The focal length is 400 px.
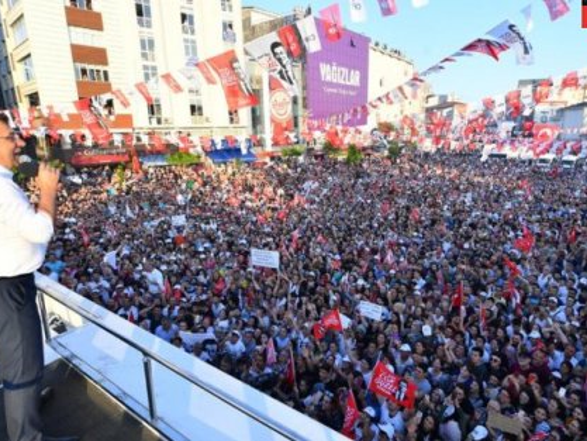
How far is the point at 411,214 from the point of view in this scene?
15.5 metres

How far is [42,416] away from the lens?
107 inches

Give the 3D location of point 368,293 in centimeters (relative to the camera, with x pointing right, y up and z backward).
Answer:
(165, -161, -881)

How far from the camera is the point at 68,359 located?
122 inches

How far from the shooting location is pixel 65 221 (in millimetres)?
15121

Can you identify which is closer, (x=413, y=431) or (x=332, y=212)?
(x=413, y=431)

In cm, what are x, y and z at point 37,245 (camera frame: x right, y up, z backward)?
(-126, -13, -208)

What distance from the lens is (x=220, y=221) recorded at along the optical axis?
15207 millimetres

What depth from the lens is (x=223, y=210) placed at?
1737cm

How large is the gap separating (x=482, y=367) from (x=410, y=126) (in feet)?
95.3

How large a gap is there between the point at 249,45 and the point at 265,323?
41.7 feet

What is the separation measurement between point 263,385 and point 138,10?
32840 mm

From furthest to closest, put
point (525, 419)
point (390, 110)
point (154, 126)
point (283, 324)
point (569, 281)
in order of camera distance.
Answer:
1. point (390, 110)
2. point (154, 126)
3. point (569, 281)
4. point (283, 324)
5. point (525, 419)

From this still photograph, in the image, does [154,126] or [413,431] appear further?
[154,126]

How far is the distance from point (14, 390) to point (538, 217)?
16566 millimetres

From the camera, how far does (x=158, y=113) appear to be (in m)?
31.8

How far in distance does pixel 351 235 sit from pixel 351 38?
49.6 meters

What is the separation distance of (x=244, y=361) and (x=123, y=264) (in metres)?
5.26

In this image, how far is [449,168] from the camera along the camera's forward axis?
32190 mm

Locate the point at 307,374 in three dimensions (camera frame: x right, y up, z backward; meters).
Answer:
(0.23, -2.40, -6.34)

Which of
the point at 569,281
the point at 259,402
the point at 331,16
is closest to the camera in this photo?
the point at 259,402

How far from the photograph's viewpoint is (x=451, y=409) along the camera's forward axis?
5.03 m
